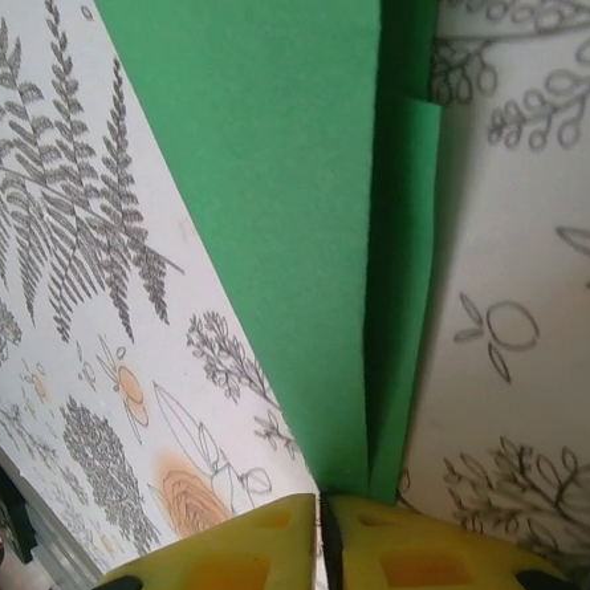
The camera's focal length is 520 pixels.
sideways + vertical offset from gripper axis to the green paper plane at pixel (279, 199)
[mm]
Answer: Left 7 millimeters; up 57 millimeters
Camera-to-green paper plane at pixel (279, 199) range (mm)?
Answer: 69 millimeters
